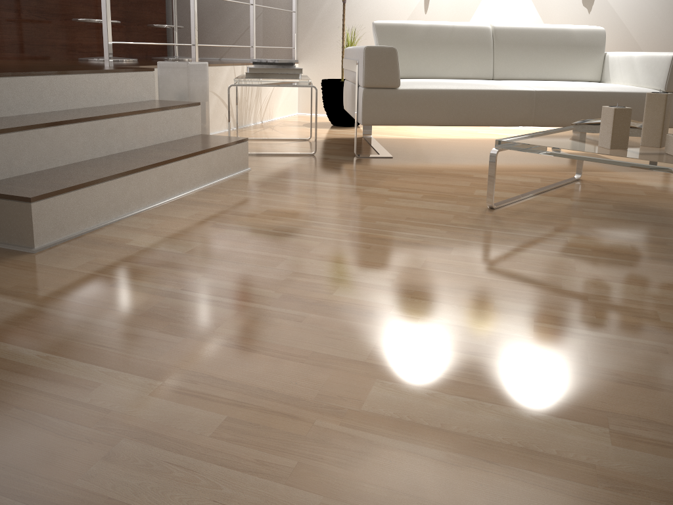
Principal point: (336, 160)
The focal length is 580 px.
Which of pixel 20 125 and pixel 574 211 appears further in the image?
pixel 574 211

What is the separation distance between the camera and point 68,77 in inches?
88.7

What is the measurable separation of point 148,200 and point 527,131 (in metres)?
3.02

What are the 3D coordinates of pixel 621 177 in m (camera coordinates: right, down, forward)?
(1.33, 0.08, 2.68)

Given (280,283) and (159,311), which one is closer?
(159,311)

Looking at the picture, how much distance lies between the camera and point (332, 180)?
8.15ft

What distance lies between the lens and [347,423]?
864 mm

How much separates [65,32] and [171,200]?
2.69 meters

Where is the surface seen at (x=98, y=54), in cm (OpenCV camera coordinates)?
(-185, -82, 449)

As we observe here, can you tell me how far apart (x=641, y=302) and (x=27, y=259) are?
4.96ft

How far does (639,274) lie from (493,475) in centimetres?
93

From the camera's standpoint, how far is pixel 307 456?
79 cm

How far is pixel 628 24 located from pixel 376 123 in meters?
2.35

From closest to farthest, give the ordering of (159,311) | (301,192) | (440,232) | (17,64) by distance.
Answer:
(159,311) → (440,232) → (301,192) → (17,64)

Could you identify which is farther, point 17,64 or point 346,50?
point 346,50

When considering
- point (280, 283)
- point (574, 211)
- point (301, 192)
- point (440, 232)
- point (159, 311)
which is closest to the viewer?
point (159, 311)

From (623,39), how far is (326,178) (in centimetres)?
277

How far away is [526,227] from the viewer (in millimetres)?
1868

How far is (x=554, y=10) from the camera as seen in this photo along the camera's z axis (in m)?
4.21

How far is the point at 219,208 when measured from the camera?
6.61ft

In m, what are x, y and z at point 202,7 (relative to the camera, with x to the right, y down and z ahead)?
(-1.21, -1.38, 5.18)

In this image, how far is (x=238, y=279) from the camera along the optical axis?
1393 millimetres

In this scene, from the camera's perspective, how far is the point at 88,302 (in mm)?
1251
